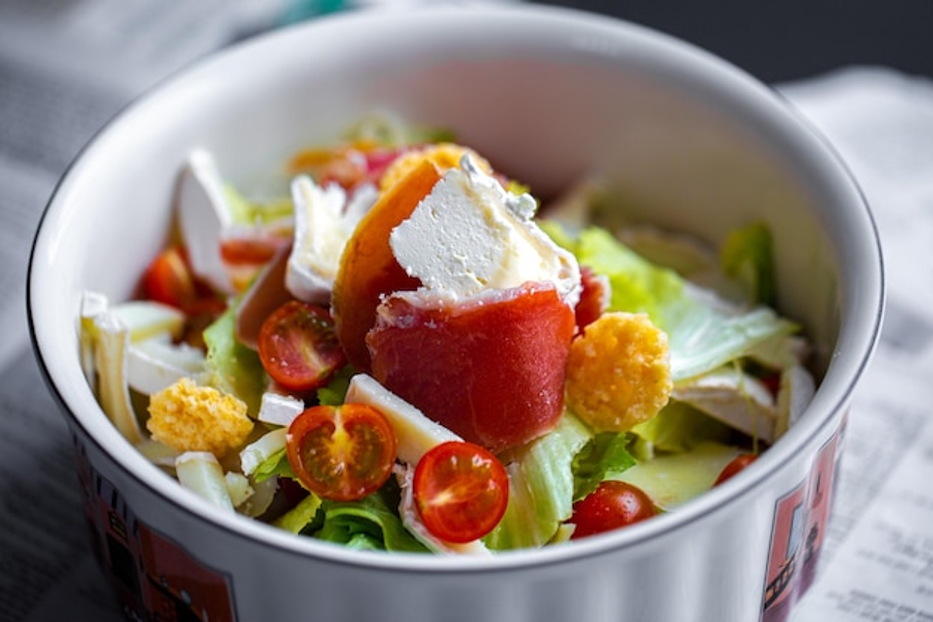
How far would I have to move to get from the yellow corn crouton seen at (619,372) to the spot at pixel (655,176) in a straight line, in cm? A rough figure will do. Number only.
13
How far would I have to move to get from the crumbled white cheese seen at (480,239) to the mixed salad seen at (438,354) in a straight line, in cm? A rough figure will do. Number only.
3
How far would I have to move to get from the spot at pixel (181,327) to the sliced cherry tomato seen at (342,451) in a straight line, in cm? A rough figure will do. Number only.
10
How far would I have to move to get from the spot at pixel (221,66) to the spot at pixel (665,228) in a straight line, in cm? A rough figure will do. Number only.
14
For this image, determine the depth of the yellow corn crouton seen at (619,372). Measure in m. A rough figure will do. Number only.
0.44
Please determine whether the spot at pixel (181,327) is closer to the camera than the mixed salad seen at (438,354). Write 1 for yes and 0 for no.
0
